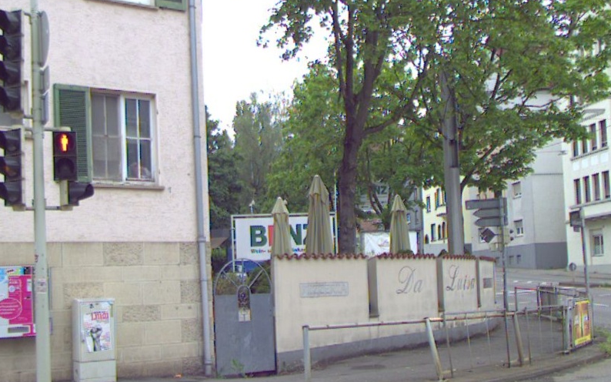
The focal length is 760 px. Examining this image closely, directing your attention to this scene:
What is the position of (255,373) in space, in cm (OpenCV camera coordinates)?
(-83, 283, 1206)

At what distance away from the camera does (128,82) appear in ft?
41.2

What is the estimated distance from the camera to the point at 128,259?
1214 centimetres

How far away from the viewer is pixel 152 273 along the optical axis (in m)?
12.4

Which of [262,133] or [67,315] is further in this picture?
[262,133]

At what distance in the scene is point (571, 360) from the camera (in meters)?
13.5

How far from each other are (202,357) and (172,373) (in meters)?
0.65

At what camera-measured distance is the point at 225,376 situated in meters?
11.3

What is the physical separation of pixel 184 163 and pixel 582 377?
700cm

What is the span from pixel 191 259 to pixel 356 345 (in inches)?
167

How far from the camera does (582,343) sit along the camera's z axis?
1582 centimetres

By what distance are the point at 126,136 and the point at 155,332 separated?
3264mm

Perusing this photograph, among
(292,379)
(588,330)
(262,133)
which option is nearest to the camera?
(292,379)

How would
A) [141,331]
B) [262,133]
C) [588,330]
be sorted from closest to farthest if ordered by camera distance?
[141,331] < [588,330] < [262,133]

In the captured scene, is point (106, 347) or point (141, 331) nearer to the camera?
point (106, 347)

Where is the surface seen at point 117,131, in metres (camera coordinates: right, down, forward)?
(-3.14, -0.95, 12.40)

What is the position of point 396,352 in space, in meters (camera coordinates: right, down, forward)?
(1.69, 2.94, 14.41)

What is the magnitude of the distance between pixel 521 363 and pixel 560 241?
55.9m

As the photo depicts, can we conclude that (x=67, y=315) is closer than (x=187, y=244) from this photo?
Yes

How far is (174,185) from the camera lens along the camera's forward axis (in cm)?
1282

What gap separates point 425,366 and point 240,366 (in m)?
3.27

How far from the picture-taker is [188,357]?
12572 mm

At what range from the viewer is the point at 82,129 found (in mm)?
11887
